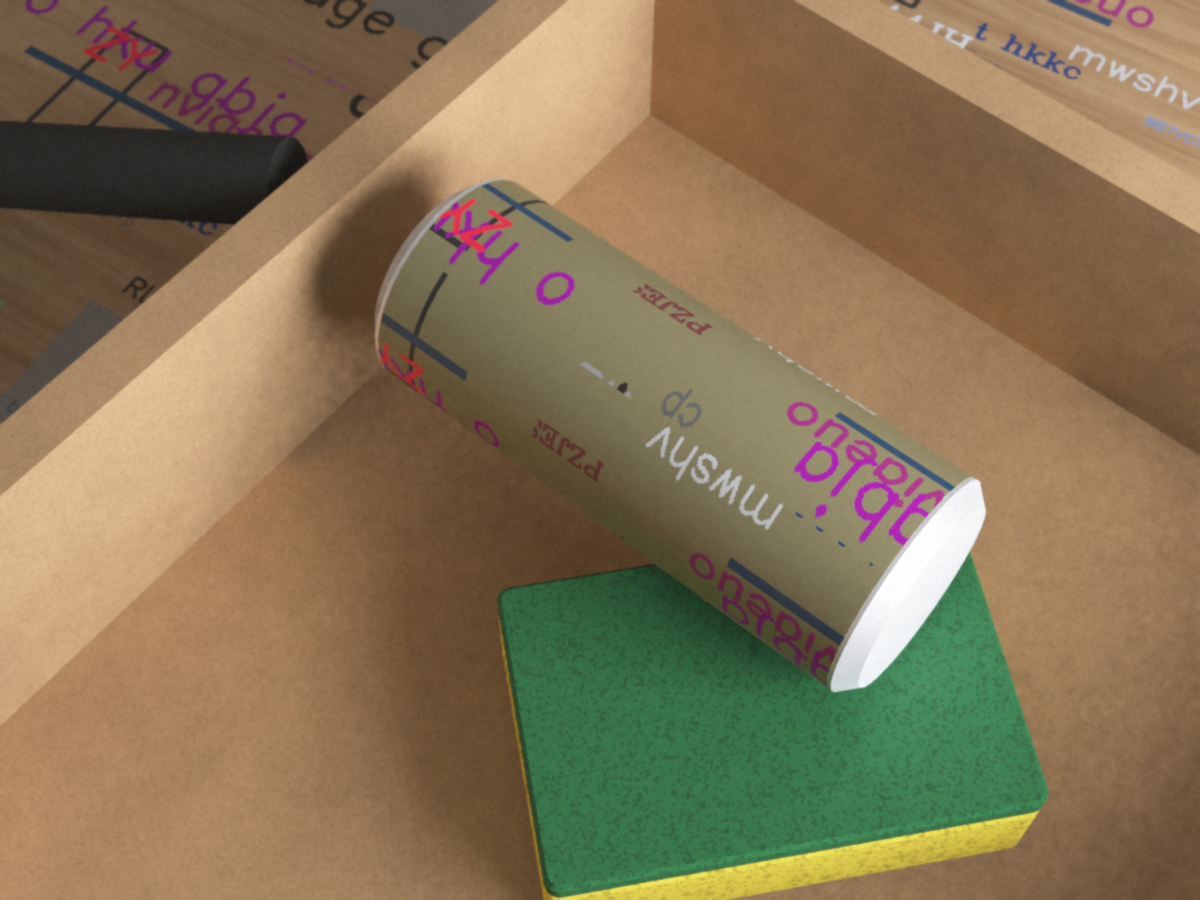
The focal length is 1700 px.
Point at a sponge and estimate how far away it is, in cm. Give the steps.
Position in the image: (751, 745)
Edges: (520, 759), (1011, 678)
Size in pixels = sqrt((1011 - 520)^2 + (759 - 678)^2) = 498 px
Real size: about 10.8 cm
Depth = focal length * real size / size in pixels = 1700 * 10.8 / 498 = 36.9 cm
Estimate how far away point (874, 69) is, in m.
0.42
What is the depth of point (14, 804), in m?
0.39
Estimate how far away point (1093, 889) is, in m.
0.38
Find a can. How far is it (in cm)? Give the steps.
Position in the image: (677, 430)
Edges: (411, 233), (934, 606)
Size in pixels = sqrt((934 - 411)^2 + (606 - 233)^2) = 642 px
Real size: about 13.8 cm
Depth = focal length * real size / size in pixels = 1700 * 13.8 / 642 = 36.5 cm
